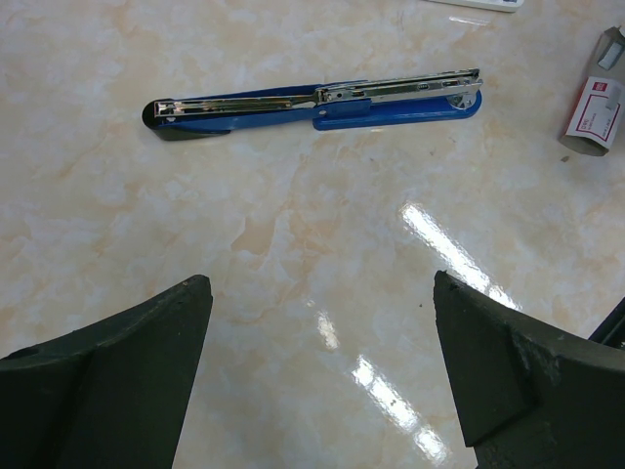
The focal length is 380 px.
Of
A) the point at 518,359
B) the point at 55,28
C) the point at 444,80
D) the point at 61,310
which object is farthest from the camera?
the point at 55,28

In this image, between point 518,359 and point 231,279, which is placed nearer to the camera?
point 518,359

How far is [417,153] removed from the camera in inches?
13.12

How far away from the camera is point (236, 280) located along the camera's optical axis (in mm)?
303

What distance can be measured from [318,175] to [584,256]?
23.5 cm

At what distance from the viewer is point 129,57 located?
0.342 meters

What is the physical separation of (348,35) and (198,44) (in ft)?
0.455

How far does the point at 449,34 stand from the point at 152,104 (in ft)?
0.914

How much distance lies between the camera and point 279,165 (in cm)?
32.5

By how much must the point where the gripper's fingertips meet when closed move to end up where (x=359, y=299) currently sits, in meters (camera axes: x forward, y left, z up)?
(0.155, -0.033, -0.032)

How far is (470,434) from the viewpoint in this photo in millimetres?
111

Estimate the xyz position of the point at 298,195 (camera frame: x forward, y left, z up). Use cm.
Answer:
(32.0, 1.6, 3.3)

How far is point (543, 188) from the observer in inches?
13.04

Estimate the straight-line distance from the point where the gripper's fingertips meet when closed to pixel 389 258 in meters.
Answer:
0.173

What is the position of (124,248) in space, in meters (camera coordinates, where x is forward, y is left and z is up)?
(0.305, 0.155, -0.011)

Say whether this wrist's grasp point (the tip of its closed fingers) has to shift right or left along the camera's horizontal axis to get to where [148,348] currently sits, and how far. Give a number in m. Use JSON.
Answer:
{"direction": "left", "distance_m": 0.044}

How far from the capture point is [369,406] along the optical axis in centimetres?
28.7

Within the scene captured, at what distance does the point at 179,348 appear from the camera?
4.62 inches

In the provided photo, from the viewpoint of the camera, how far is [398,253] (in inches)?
12.33

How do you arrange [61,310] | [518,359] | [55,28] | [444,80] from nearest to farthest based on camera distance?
[518,359] < [61,310] < [444,80] < [55,28]

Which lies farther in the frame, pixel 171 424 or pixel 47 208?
pixel 47 208

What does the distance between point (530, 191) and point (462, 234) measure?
0.075m

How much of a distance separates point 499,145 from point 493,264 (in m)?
0.109

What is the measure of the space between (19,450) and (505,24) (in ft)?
1.482

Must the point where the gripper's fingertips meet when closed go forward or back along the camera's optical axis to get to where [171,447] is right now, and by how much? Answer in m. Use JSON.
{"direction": "back", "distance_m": 0.037}

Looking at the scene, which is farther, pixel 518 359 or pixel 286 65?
pixel 286 65

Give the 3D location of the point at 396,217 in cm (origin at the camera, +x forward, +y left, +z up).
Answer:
(32.0, -6.7, 1.5)
